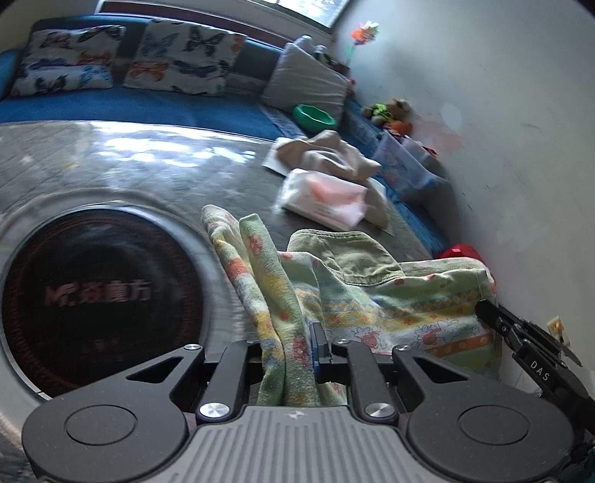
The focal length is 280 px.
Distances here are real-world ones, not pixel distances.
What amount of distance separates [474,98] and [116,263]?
199.2 centimetres

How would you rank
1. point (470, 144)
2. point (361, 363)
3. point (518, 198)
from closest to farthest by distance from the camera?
point (361, 363)
point (518, 198)
point (470, 144)

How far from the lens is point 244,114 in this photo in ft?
4.844

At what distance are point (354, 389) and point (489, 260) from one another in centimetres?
173.0

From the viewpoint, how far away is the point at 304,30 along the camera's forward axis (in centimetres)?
216.5

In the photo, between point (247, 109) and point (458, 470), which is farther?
point (247, 109)

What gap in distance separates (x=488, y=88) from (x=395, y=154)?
82.3 centimetres

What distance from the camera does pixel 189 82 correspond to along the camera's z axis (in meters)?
1.375

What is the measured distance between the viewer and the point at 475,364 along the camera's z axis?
0.673 feet

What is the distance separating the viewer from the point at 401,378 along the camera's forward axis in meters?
0.078

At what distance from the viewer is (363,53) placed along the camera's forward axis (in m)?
2.079

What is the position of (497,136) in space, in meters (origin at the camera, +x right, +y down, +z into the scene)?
(1.199, -0.661, 1.301)

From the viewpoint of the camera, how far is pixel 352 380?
0.246ft

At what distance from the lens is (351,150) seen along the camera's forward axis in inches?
23.33

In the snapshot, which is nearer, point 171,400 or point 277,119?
point 171,400

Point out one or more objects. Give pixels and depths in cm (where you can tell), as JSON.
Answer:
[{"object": "quilted table", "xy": [106, 153], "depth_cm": 34.5}, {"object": "floral garment", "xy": [376, 294]}]

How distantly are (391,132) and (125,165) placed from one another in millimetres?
1710

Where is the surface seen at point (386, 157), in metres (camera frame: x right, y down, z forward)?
(0.552, -0.531, 1.648)
